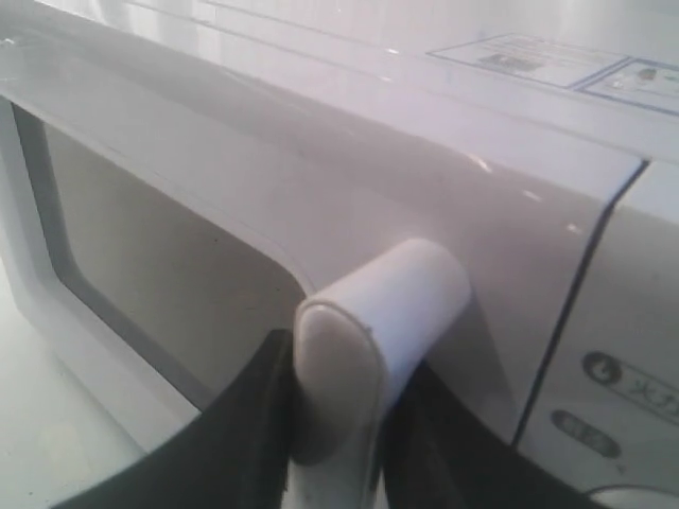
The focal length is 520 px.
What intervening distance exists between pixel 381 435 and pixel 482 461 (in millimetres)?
25

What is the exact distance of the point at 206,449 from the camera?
0.07m

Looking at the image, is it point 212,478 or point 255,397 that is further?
point 255,397

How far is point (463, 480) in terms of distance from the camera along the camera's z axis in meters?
0.07

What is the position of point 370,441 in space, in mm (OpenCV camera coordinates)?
(6, 36, 91)

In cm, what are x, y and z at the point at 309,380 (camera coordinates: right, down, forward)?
(-0.5, 2.6, 9.3)

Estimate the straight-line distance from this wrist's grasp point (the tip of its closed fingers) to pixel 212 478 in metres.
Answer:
0.06

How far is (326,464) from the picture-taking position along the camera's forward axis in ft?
0.33

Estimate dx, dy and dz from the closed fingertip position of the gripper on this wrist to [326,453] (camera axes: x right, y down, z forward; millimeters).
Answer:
(-2, 9, -22)

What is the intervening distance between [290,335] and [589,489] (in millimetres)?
63

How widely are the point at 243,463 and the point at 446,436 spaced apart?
3.0 cm

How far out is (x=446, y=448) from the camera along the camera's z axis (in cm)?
7.4

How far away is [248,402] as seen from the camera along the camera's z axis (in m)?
0.08

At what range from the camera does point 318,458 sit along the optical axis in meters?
0.10

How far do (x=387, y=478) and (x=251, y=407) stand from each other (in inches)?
1.41

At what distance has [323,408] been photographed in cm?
9.3

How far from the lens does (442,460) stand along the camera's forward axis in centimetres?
7.0

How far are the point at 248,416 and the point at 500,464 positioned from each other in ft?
0.12

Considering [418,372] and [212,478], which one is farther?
[418,372]

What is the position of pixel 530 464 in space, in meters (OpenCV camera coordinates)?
(0.026, 0.031, 0.071)

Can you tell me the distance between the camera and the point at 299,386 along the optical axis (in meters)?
0.10
